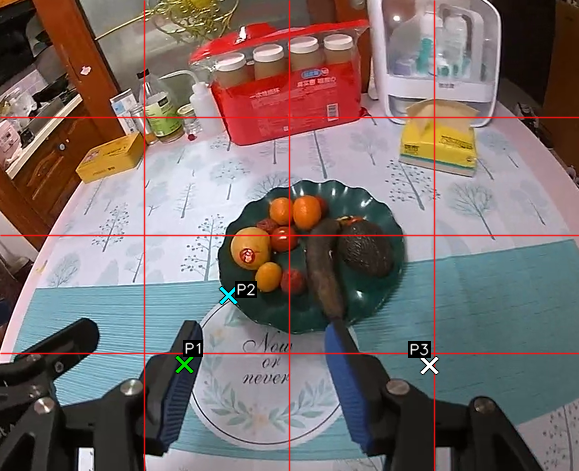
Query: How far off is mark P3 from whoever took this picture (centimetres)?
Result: 29.0 cm
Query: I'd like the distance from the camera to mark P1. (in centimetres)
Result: 9.1 cm
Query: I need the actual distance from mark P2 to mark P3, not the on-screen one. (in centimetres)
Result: 25.0 cm
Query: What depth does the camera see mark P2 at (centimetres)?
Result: 36.2 cm
